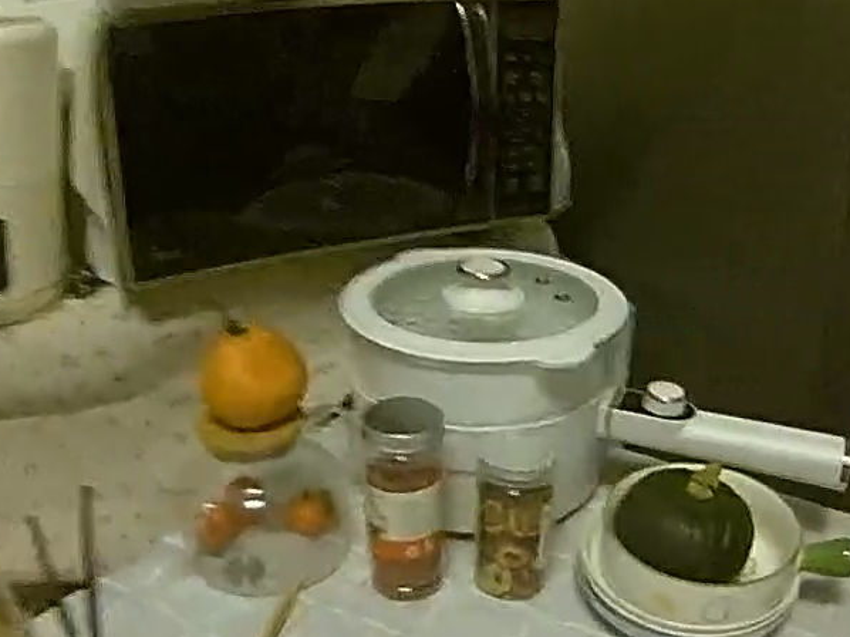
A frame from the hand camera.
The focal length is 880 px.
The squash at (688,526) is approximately 10.0 centimetres in width.
